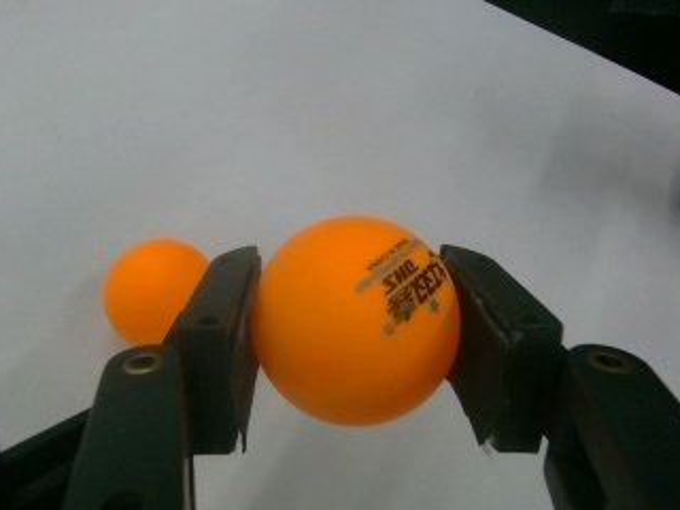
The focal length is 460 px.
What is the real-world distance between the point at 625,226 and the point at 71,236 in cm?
30.5

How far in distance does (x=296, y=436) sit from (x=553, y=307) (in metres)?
0.146

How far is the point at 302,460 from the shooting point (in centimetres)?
16.3

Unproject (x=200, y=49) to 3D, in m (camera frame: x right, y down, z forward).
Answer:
(-0.088, -0.129, 0.283)

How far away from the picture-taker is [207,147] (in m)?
0.237

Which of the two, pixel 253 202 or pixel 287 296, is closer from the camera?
pixel 287 296

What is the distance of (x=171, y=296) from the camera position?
148mm

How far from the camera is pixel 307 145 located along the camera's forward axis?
0.257 m

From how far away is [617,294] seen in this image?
0.256 m

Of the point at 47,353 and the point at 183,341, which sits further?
the point at 47,353

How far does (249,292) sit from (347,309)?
27 millimetres

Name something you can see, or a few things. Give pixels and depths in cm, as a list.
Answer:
- orange ball (351, 319): 6.5 cm

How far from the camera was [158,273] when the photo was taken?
14.9 cm

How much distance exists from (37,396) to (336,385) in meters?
0.136

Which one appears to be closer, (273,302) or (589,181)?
(273,302)

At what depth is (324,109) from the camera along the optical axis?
0.280m

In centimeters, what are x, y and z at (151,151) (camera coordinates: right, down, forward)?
(-9.5, -5.2, 22.6)

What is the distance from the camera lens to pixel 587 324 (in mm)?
238
